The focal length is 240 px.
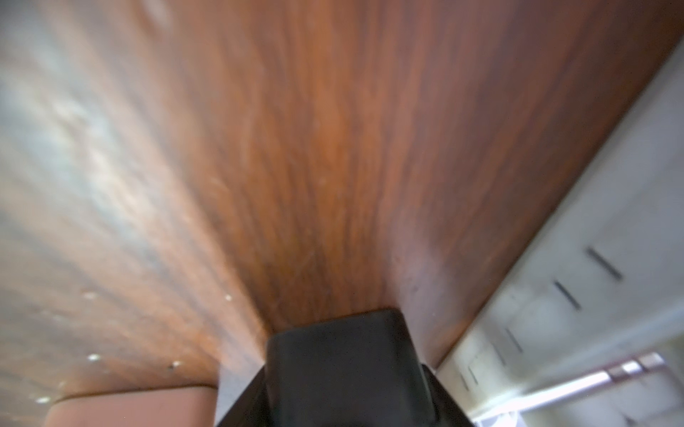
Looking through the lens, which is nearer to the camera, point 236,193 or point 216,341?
point 236,193

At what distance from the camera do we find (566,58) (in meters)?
0.041

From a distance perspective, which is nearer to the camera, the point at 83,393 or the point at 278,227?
the point at 278,227

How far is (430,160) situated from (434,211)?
0.014 m

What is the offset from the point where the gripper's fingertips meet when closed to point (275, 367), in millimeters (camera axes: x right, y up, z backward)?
(-20, 8, 22)

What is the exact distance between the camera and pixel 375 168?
47mm

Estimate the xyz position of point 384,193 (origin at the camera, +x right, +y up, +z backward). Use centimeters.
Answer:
(0.9, 0.5, -5.0)

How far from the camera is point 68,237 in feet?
0.140

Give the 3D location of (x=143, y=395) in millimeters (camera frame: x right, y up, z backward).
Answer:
(-74, -62, -89)

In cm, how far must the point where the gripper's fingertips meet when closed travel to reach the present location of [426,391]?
3.5

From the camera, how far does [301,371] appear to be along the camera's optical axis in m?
0.072

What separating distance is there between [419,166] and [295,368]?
6.5 centimetres

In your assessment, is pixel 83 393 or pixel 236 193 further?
pixel 83 393

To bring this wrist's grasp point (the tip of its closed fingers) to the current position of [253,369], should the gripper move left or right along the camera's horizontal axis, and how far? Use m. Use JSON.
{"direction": "left", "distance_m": 0.036}

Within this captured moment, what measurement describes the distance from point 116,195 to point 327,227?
0.124ft

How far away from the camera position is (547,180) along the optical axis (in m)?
0.057

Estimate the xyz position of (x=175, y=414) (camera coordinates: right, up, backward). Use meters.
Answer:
(-0.062, -0.069, -0.090)

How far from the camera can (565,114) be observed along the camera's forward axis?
0.047 m

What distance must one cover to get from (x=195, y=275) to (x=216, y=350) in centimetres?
4.0

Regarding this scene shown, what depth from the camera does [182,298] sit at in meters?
0.058

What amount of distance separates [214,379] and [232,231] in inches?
3.23

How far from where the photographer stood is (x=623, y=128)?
0.051 m

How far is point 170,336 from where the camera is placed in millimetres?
68

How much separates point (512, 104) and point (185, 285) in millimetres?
77
